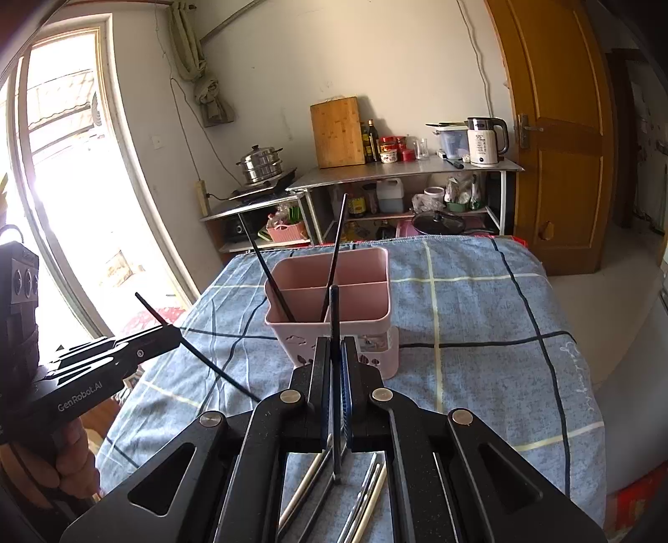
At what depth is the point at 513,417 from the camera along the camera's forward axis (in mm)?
209

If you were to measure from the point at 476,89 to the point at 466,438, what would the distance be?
1739 mm

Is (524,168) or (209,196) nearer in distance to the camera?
(524,168)

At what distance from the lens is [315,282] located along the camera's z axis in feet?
1.141

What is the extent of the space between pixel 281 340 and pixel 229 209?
133.5 centimetres

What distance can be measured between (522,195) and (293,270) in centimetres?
134.3

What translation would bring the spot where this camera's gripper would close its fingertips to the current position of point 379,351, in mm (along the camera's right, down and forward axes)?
(53, 46, 159)

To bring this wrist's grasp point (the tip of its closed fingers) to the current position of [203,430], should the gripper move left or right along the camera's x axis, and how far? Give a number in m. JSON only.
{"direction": "left", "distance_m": 0.039}

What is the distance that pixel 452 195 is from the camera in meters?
1.346

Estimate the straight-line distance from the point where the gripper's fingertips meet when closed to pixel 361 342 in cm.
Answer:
16.0

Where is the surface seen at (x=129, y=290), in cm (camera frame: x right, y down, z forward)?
(-280.1, 14.4, 272.4)

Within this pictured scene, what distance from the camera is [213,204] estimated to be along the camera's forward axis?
1552mm

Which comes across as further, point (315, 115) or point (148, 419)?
point (315, 115)

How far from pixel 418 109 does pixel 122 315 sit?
3.379m

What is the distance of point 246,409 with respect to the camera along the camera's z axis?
0.315 m

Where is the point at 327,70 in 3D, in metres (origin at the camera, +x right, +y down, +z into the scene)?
(-0.028, -1.301, 1.203)

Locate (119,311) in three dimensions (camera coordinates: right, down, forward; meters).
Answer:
(-2.600, 0.377, 2.315)

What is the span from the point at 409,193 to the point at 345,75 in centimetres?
87.1

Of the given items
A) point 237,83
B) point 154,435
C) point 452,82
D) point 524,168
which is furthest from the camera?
point 237,83

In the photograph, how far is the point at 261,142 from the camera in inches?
62.28

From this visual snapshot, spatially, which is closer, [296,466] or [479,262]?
[296,466]

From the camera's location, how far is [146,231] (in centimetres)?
122.7

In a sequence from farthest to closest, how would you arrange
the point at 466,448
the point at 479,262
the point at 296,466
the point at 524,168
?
1. the point at 524,168
2. the point at 479,262
3. the point at 296,466
4. the point at 466,448

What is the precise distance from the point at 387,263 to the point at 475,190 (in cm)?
135.4

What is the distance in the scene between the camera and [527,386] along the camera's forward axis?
22.9 cm

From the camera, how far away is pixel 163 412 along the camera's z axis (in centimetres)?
32.3

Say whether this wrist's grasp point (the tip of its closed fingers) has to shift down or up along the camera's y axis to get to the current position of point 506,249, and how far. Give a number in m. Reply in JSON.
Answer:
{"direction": "up", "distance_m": 0.104}
